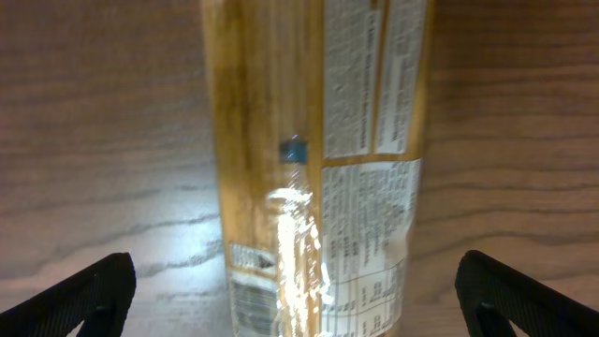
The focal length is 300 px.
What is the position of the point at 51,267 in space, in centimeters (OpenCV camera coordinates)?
(-13.8, 5.6, 16.8)

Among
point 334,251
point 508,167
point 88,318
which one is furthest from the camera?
point 508,167

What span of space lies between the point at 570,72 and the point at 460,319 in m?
0.135

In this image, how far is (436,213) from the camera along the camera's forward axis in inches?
5.92

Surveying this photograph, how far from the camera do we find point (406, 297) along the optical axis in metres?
0.166

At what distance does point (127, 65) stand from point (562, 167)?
20.5cm

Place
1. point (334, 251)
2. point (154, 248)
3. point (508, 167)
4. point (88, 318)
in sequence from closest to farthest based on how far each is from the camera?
point (88, 318)
point (334, 251)
point (508, 167)
point (154, 248)

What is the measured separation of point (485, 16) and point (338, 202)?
9.9cm

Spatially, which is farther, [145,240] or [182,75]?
[145,240]

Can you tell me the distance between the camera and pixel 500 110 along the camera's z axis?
0.442 feet

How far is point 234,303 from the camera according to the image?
0.467 feet

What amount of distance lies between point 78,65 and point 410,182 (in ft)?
0.501

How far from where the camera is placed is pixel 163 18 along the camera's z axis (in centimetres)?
12.9

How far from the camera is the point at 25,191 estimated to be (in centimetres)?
15.5

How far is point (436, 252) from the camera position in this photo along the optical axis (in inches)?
6.17

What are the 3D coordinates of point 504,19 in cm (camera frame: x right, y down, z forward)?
(8.6, -6.1, 12.4)

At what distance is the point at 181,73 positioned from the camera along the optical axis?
0.135 m

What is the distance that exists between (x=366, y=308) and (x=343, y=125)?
7.8 centimetres

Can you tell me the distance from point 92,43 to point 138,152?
0.051 m

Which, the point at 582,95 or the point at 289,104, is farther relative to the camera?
the point at 582,95

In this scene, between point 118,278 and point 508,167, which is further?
point 508,167

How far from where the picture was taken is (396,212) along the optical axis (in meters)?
0.118

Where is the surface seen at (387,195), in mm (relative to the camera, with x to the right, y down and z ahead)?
(34, 10, 114)
